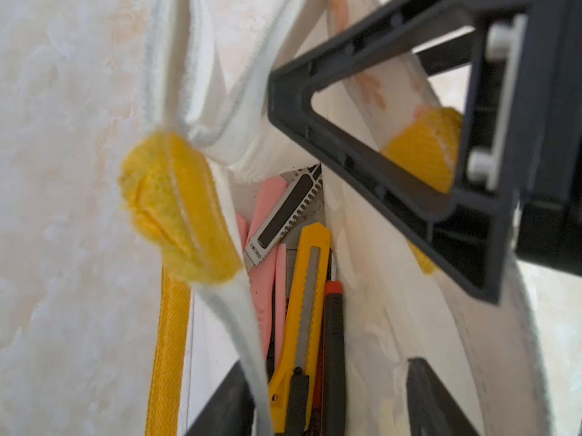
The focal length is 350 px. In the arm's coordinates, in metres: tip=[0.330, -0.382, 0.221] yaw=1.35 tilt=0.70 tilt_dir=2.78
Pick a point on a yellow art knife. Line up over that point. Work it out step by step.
Yellow art knife: pixel (306, 306)
Spot straight below the gripper: (307, 309)
Offset right in the image ≈ 0.000 m
Offset up in the image ≈ 0.002 m
Image right, in the arm's axes = (cos(yaw), sin(yaw)) = (cos(1.35), sin(1.35)) = (0.219, 0.976)
Image up, in the arm's axes = (-sin(yaw), cos(yaw)) = (-0.976, 0.219)
Move = offset right · image right + offset up · image up = 0.000 · (0.219, 0.976) + 0.002 · (-0.976, 0.219) = (-0.002, 0.000) m
Goal = tip + move = (0.330, -0.382) + (-0.002, 0.000) = (0.328, -0.382) m
Distance to move = √((-0.002)² + 0.000²) = 0.002 m
Lined up before the move (within 0.02 m)? 0.002 < 0.02, so yes
